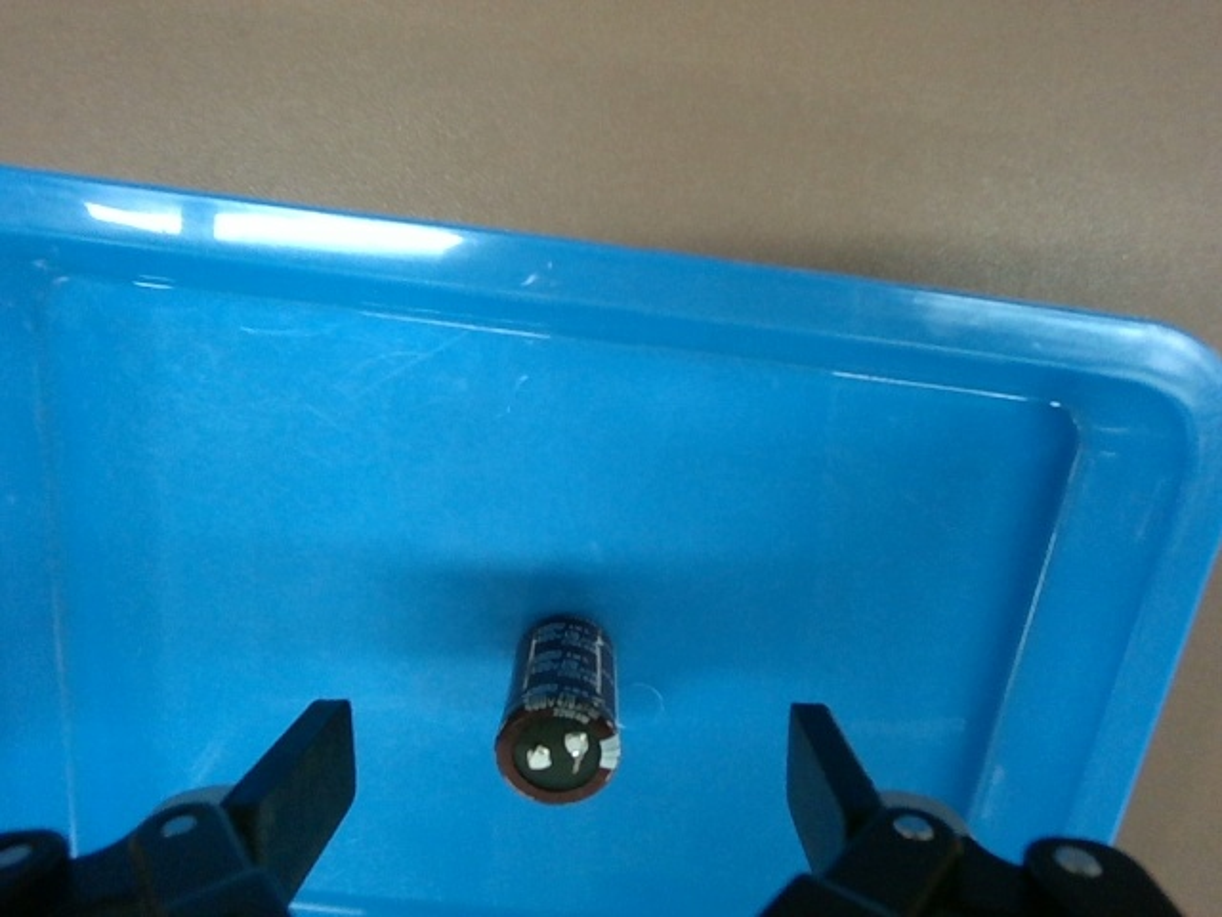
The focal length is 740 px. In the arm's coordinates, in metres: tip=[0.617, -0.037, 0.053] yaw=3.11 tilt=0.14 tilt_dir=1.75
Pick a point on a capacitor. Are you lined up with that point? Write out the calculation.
Capacitor: pixel (558, 740)
Spot straight below the gripper: (572, 717)
Gap right in the picture ≈ -0.003 m
Gap up in the picture ≈ -0.006 m
Picture right, in the arm's axes = (cos(yaw), sin(yaw)) = (cos(3.11), sin(3.11)) = (-1.000, 0.032)
Picture up, in the arm's axes = (-sin(yaw), cos(yaw)) = (-0.032, -1.000)
Move = gap right * picture right + gap up * picture up = -0.003 * (-1.000, 0.032) + (-0.006) * (-0.032, -1.000) = (0.003, 0.006) m
Target = tip + move = (0.617, -0.037) + (0.003, 0.006) = (0.620, -0.031) m
Distance to move = sqrt(0.003^2 + 0.006^2) = 0.007 m
Lined up (within 0.02 m)? 0.007 < 0.02, so yes
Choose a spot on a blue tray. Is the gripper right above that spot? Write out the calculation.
Blue tray: pixel (316, 449)
Spot straight below the gripper: (572, 717)
Gap right in the picture ≈ -0.070 m
Gap up in the picture ≈ 0.058 m
Picture right, in the arm's axes = (cos(yaw), sin(yaw)) = (cos(3.11), sin(3.11)) = (-1.000, 0.032)
Picture up, in the arm's axes = (-sin(yaw), cos(yaw)) = (-0.032, -1.000)
Move = gap right * picture right + gap up * picture up = -0.070 * (-1.000, 0.032) + 0.058 * (-0.032, -1.000) = (0.068, -0.060) m
Target = tip + move = (0.617, -0.037) + (0.068, -0.060) = (0.685, -0.097) m
Distance to move = sqrt(0.068^2 + (-0.060)^2) = 0.091 m
Lined up (within 0.02 m)? 0.091 >= 0.02, so no
